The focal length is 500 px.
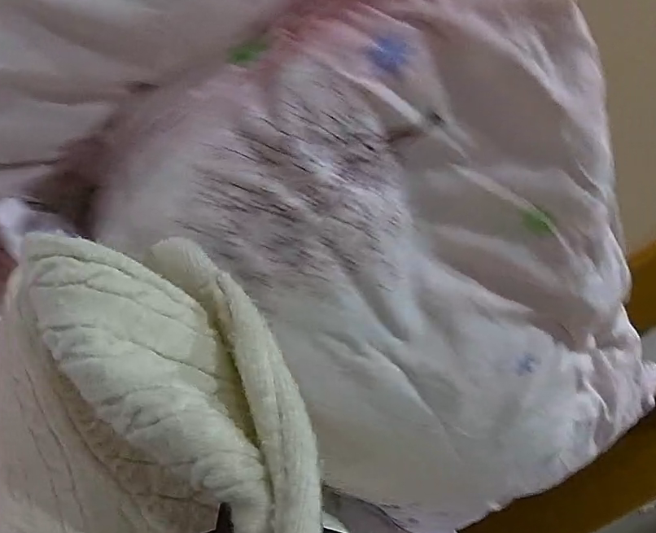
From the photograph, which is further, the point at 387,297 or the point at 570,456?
the point at 570,456

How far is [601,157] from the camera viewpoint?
0.268 meters

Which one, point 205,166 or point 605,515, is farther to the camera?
point 605,515

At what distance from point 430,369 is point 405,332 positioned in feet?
0.112

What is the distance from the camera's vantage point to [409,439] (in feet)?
1.055

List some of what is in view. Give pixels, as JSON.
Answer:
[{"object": "cream cable-knit sweater", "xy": [143, 364]}]

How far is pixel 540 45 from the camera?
0.773 ft

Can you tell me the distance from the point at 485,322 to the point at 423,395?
61 millimetres

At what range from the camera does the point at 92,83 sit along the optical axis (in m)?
0.204

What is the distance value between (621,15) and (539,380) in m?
0.308

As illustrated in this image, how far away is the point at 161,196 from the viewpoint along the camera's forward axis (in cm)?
23.5

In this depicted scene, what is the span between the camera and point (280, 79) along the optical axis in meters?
0.235

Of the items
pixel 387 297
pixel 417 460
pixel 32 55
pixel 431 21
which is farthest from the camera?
pixel 417 460

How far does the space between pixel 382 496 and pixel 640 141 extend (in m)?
0.415

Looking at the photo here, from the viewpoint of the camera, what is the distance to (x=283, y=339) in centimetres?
26.2

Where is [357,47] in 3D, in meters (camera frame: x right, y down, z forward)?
(0.017, -0.109, 0.232)

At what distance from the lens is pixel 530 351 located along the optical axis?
328mm

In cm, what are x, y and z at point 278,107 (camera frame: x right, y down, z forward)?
(-2.2, -7.7, 23.1)
